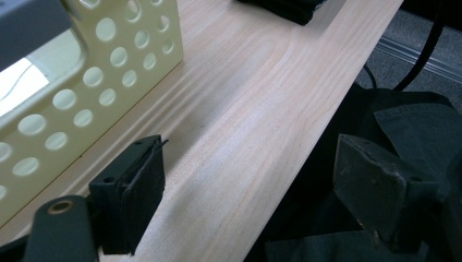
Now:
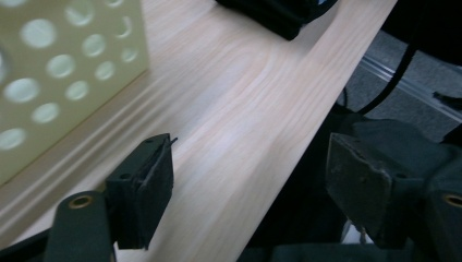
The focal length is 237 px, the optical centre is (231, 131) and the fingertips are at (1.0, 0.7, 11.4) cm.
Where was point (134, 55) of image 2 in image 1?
[171, 47]
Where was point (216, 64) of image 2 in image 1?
[242, 52]
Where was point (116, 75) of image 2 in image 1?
[158, 65]
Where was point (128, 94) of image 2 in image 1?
[167, 83]
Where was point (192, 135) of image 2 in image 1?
[218, 120]
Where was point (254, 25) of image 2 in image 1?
[272, 16]
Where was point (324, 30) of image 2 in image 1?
[338, 10]
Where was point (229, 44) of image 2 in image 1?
[252, 33]
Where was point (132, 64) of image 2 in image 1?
[170, 56]
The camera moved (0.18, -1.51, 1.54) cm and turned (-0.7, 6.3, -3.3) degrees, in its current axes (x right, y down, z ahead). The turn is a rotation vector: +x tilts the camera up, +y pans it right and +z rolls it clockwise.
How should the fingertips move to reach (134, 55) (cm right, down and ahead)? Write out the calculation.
Match in image 1: (171, 47)
Lens distortion: small
Corrected for the turn = (171, 47) rotated by (0.7, -6.3, 3.3) degrees = (147, 37)
Disparity in y = 37 − 55 = -18 px
Pixels from centre = 37 − 131 = -94 px
Depth = (focal length × move down − pixels from centre × move ahead) / disparity = (237 × (-1.51) − (-94) × 1.54) / (-18) = (-357.87 − (-144.76)) / (-18) = -213.11 / (-18) = 11.8 cm
Right of the camera = (x − centre x) × depth / focal length = (134 − 231) × 11.8 / 237 = -4.8 cm
Down from the camera = (y − centre y) × depth / focal length = (55 − 131) × 11.8 / 237 = -3.8 cm
Offset = (right, down, depth) − fingertips = (-4.8, -3.8, 11.8) − (1.0, 0.7, 11.4) = (-5.8, -4.5, 0.4) cm
If I closed now, would that point be between the fingertips? no
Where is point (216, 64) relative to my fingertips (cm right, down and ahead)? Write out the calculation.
Match in image 1: (242, 52)
Lens distortion: small
Corrected for the turn = (242, 52) rotated by (0.7, -6.3, 3.3) degrees = (221, 49)
Disparity in y = 49 − 64 = -15 px
Pixels from centre = 49 − 131 = -82 px
Depth = (focal length × move down − pixels from centre × move ahead) / disparity = (237 × (-1.51) − (-82) × 1.54) / (-15) = (-357.87 − (-126.28)) / (-15) = -231.59 / (-15) = 15.4 cm
Right of the camera = (x − centre x) × depth / focal length = (216 − 231) × 15.4 / 237 = -1.0 cm
Down from the camera = (y − centre y) × depth / focal length = (64 − 131) × 15.4 / 237 = -4.4 cm
Offset = (right, down, depth) − fingertips = (-1.0, -4.4, 15.4) − (1.0, 0.7, 11.4) = (-2.0, -5.1, 4.0) cm
If I closed now, would that point be between the fingertips? no
